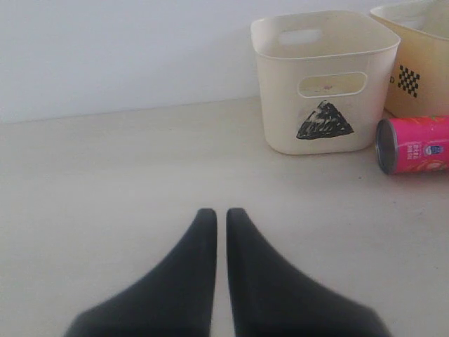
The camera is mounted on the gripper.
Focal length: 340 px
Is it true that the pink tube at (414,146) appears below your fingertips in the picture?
No.
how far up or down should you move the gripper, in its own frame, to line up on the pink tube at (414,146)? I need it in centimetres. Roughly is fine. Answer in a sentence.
The TCP, moving up or down in the gripper frame to center on the pink tube at (414,146), needs to go 5 cm down.
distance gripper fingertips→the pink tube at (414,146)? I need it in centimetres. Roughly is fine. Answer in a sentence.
Measured at the fingertips, my distance to the pink tube at (414,146) is 32 cm.
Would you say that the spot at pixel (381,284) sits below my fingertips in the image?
Yes.
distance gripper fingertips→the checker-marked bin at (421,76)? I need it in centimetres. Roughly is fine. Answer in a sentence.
Measured at the fingertips, my distance to the checker-marked bin at (421,76) is 42 cm.
